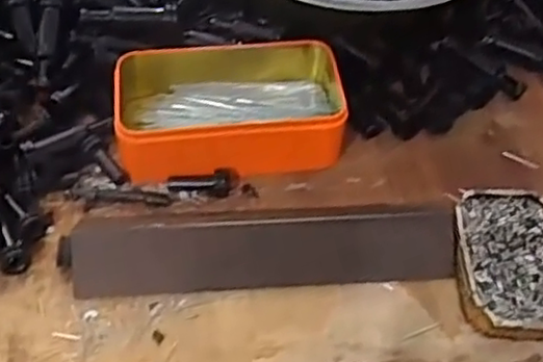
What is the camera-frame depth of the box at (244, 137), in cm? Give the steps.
Opposite edges: (113, 119), (346, 102)
Physical size parallel to the image plane ≈ 15.6 cm
Size in the image = √((346 − 113)² + (119 − 102)²) = 234 px
Focal length ≈ 730 px
Depth = focal length × physical size / size in the image = 730 × 15.6 / 234 = 48.7 cm
